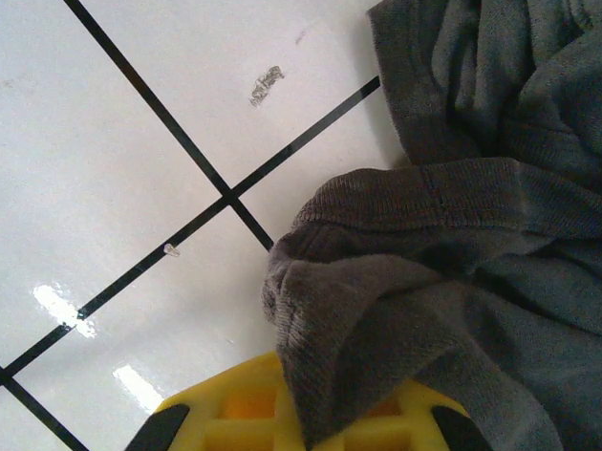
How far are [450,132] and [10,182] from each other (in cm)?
15.7

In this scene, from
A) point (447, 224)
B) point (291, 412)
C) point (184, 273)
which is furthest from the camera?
point (184, 273)

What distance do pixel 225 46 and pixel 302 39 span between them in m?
0.028

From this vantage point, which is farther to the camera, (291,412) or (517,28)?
(517,28)

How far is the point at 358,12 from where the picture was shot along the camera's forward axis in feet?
0.471

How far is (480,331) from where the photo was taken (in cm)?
12.6

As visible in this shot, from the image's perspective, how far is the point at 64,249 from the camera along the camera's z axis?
13.0 centimetres

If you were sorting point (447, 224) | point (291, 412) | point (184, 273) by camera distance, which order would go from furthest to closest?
point (184, 273), point (447, 224), point (291, 412)

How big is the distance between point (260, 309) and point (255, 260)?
1.9cm

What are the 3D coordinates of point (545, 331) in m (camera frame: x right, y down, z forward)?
(0.083, 0.036, 0.128)

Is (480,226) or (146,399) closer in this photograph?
(480,226)

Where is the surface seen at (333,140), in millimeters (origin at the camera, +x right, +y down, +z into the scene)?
(12, -32, 145)

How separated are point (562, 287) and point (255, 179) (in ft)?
0.376

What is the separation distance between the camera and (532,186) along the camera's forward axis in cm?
12.5

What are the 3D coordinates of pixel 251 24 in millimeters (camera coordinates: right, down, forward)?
(-18, -73, 137)

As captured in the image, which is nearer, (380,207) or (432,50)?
(380,207)

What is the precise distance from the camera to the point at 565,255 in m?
0.134

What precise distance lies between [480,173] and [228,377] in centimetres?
9.6

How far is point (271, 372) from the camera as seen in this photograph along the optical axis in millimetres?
76

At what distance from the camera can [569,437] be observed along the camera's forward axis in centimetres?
14.3

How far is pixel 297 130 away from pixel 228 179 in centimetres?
3.2

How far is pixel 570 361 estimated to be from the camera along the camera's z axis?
130 mm

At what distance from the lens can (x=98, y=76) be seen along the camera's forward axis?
0.422ft
